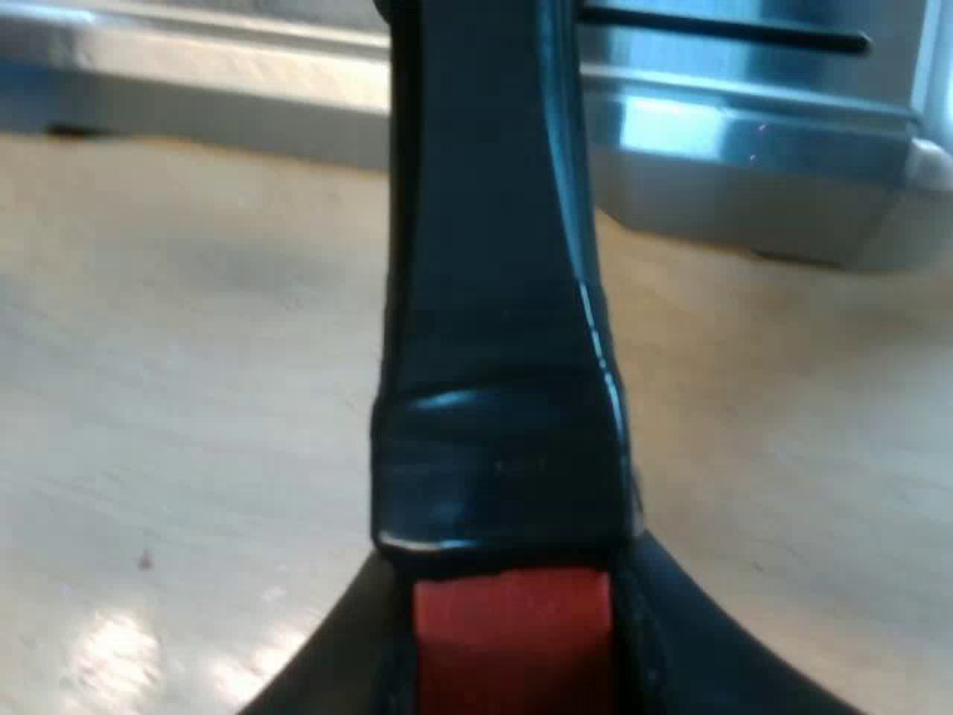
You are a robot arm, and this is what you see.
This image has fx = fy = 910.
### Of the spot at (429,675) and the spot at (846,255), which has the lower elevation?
the spot at (846,255)

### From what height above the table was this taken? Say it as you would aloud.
twenty-five centimetres

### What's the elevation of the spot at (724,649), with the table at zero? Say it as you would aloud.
seventeen centimetres

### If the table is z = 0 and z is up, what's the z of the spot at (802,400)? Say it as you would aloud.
zero centimetres

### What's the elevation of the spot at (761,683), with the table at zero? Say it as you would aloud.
eighteen centimetres

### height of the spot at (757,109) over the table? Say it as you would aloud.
six centimetres

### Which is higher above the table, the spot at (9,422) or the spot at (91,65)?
the spot at (91,65)

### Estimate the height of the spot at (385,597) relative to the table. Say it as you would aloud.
sixteen centimetres

